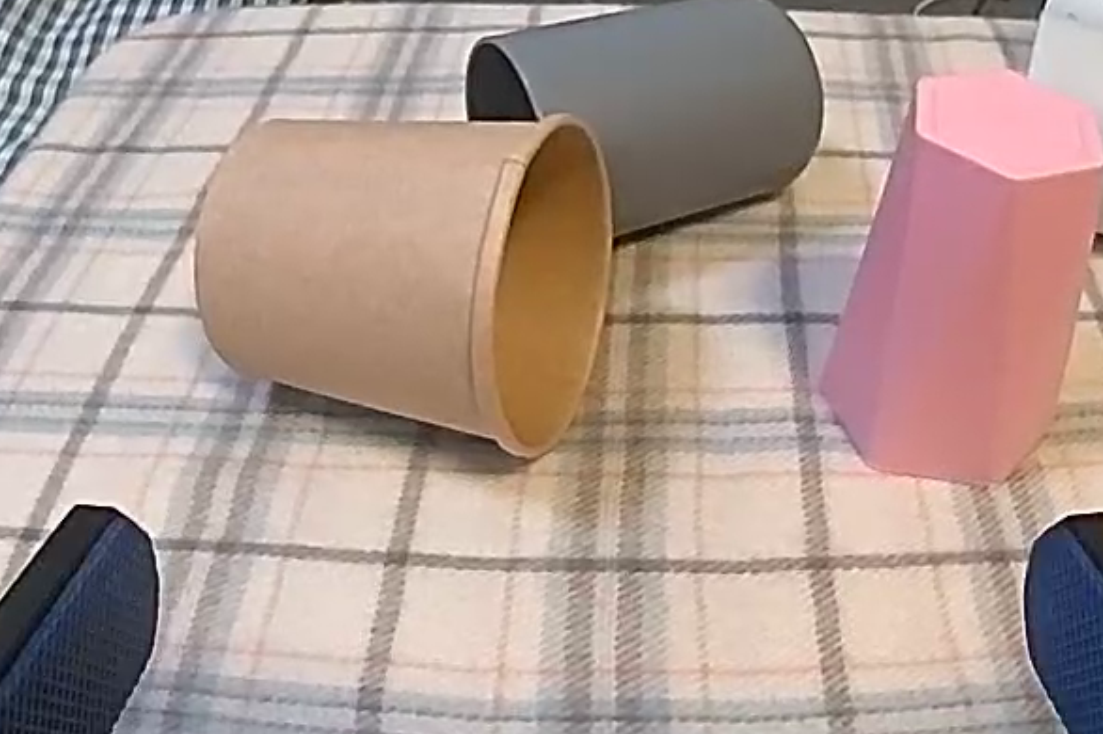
Would a leftward swipe starting at the brown paper cup at (x=416, y=268), as seen by the camera, head toward the grey cylindrical cup at (x=699, y=98)?
=> no
If the image were rotated 180 degrees in its own plane, which side of the brown paper cup at (x=416, y=268) would the grey cylindrical cup at (x=699, y=98) be on, right or left?
=> left
